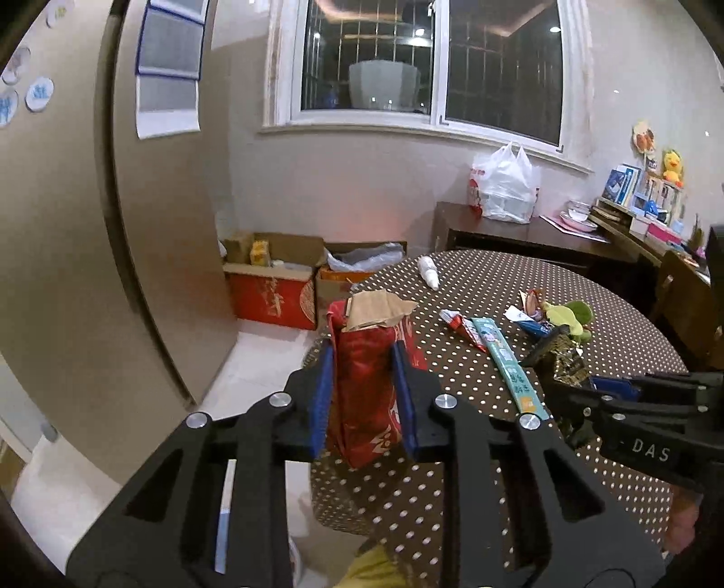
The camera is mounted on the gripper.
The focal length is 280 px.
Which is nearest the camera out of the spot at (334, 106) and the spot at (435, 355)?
spot at (435, 355)
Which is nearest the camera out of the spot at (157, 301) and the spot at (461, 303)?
spot at (461, 303)
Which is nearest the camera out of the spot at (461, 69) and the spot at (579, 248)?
spot at (579, 248)
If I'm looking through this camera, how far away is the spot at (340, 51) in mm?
1043
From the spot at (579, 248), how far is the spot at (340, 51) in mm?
1394
